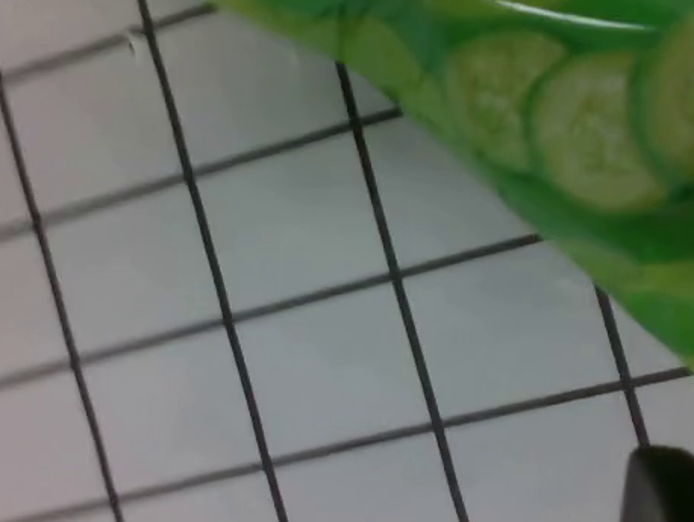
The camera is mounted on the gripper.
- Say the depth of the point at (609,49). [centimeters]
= 16.3
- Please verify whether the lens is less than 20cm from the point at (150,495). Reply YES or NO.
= NO.
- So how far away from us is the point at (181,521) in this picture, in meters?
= 0.264
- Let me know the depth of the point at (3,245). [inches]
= 10.9
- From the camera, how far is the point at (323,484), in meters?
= 0.253
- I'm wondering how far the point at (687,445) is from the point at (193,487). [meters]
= 0.135
